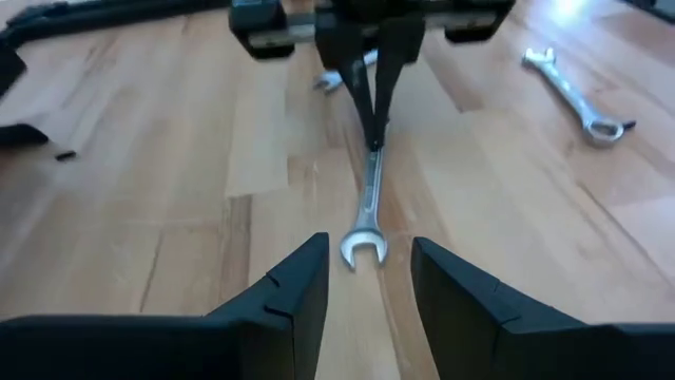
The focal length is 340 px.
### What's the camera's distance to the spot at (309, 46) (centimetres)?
Depth: 36.5 centimetres.

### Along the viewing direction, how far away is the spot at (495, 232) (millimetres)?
188 millimetres, roughly.

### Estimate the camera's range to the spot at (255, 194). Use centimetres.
It's about 22.7 centimetres away.

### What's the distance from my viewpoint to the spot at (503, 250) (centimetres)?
Looks like 18.0 centimetres.

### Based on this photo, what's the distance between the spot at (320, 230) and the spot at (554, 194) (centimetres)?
That's roughly 14.0 centimetres.

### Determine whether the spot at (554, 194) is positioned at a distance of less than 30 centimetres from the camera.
yes

